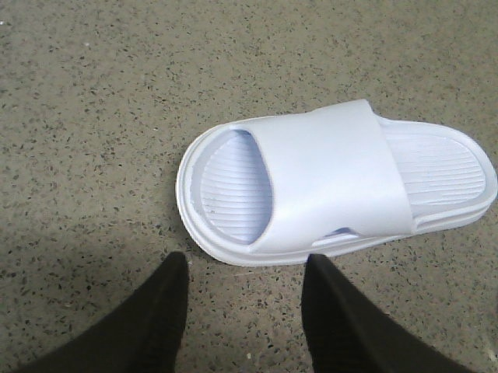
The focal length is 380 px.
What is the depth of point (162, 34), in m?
0.292
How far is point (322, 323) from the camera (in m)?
0.094
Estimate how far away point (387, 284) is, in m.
0.254
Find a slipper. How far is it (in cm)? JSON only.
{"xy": [339, 179], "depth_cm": 21.8}
